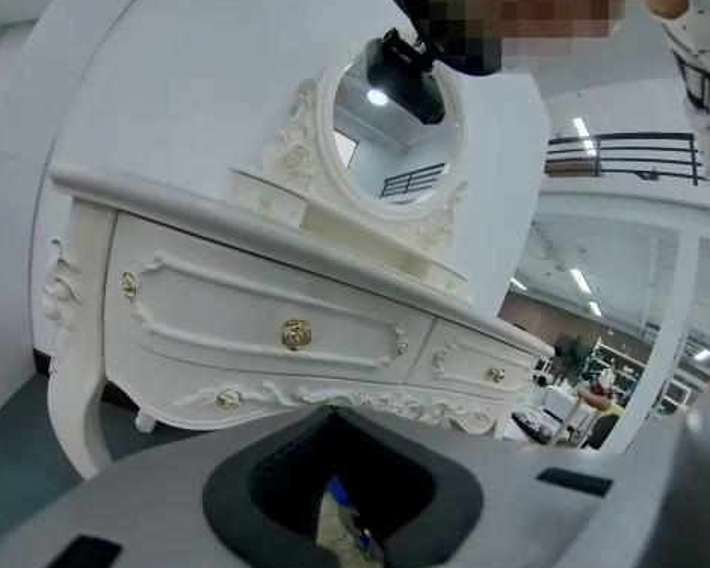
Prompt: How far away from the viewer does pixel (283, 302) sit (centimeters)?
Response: 21.0 cm

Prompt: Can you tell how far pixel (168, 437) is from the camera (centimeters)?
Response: 52.4 cm

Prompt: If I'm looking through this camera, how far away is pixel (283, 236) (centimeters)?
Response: 18.6 cm

